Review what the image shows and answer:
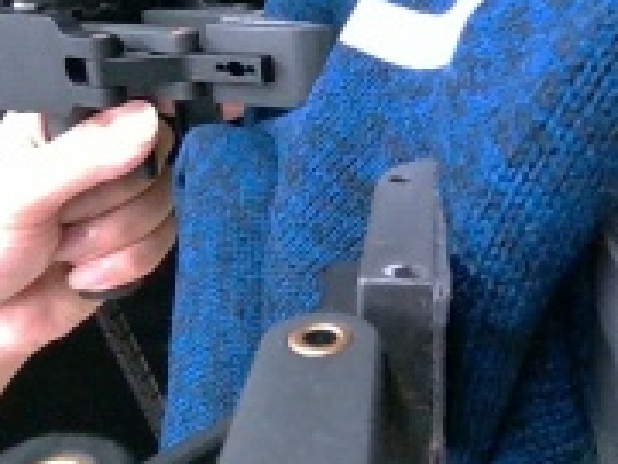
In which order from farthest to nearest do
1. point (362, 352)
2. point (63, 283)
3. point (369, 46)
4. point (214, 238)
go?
point (63, 283) > point (214, 238) > point (369, 46) > point (362, 352)

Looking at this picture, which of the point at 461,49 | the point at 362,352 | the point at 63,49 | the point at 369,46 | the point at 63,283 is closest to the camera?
the point at 362,352

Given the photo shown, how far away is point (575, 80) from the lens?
0.234ft

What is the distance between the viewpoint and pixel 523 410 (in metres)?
0.085

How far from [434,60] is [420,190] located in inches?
0.99

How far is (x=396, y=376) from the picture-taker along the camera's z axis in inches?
2.88

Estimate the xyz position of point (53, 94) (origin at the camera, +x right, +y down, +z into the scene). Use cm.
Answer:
(-7.5, -4.2, 23.7)

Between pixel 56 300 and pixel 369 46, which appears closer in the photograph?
pixel 369 46

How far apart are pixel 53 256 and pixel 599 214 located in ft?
0.764

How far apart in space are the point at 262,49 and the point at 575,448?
15.5 cm

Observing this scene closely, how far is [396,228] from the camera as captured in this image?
8.1 centimetres

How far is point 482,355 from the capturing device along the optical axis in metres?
0.082

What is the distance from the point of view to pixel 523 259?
0.253 feet

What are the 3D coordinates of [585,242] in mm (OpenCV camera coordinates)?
(30, 1, 77)

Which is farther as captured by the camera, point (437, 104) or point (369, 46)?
point (369, 46)

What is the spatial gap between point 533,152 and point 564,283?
0.061 ft

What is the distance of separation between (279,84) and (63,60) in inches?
2.58

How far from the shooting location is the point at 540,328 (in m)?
0.085

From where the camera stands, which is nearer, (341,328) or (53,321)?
(341,328)

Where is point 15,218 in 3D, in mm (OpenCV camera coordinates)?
(-92, -5, 257)

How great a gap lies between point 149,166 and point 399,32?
0.159 m

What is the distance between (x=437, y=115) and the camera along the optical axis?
0.320 ft

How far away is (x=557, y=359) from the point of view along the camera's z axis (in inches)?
3.36
